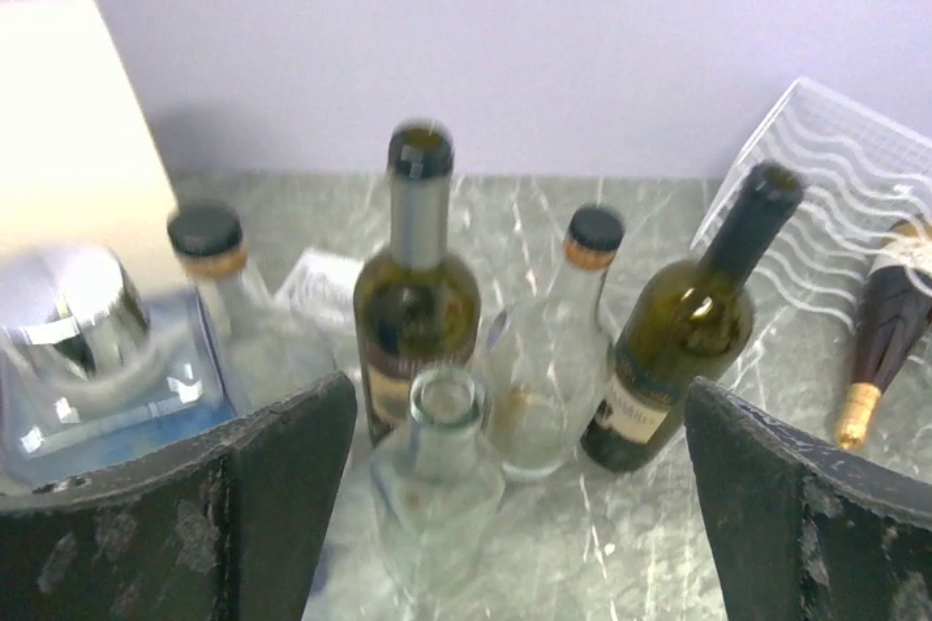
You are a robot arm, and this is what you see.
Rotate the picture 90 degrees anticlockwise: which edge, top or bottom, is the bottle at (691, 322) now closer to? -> Top.
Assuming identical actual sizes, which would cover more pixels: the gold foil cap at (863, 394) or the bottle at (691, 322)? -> The bottle.
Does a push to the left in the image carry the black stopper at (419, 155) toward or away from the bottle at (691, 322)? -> Away from.
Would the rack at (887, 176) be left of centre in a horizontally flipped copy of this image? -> Yes.
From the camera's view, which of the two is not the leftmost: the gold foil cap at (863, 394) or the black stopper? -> The gold foil cap.
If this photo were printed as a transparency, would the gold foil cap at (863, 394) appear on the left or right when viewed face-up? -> Right.
